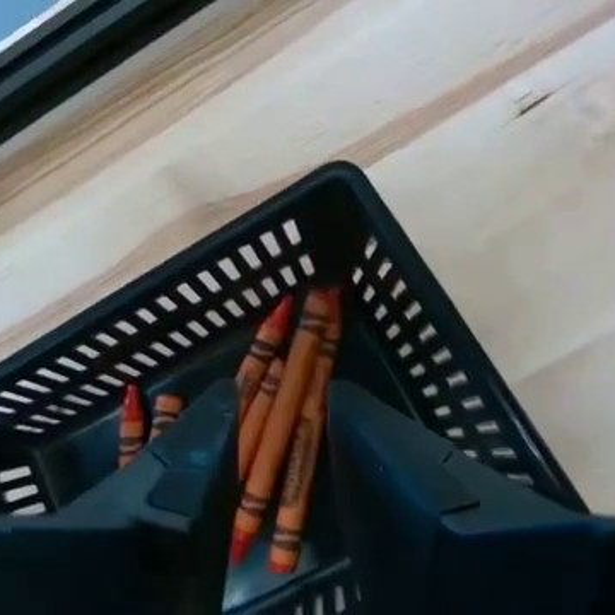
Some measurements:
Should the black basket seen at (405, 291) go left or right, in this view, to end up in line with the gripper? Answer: left
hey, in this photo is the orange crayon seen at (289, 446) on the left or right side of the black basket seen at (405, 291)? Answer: left
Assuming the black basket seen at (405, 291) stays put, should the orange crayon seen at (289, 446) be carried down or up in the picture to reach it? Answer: up
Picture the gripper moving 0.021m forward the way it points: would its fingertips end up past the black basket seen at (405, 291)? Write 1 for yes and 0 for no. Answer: 0
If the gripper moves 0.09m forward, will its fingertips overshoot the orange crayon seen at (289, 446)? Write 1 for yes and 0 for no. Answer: 1
